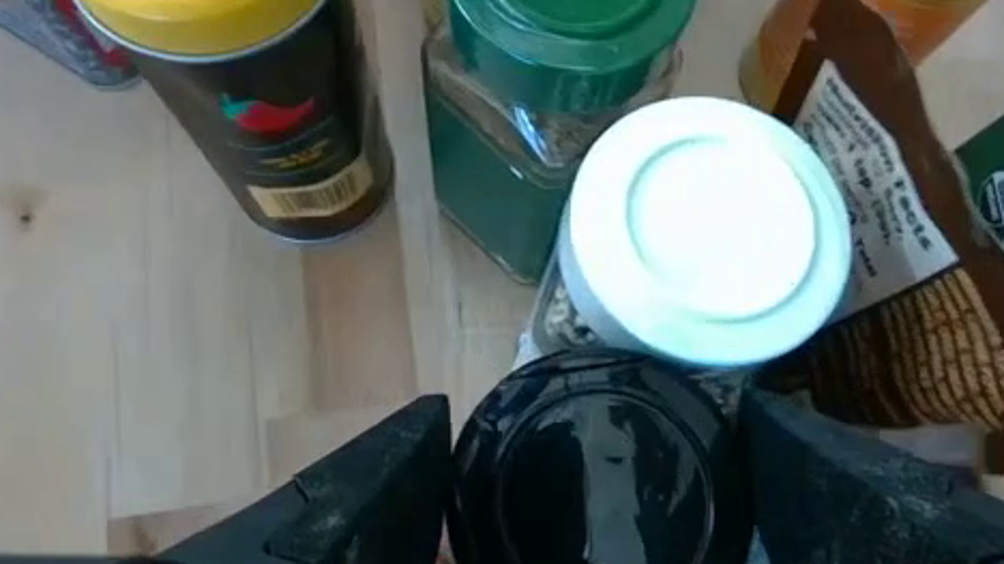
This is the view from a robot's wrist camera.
Prompt: Looking at the picture, what's the actual width of the white-lidded jar at [706, 239]?
(A) 1.8 in (B) 1.2 in
Response: A

Prompt: I'd like the distance from the camera to the brown packet at [945, 348].
(A) 2.8 in (B) 4.4 in
Response: B

Prompt: the depth at the round black-lidded jar at [601, 507]?
(A) 7.7 in (B) 3.7 in
Response: B

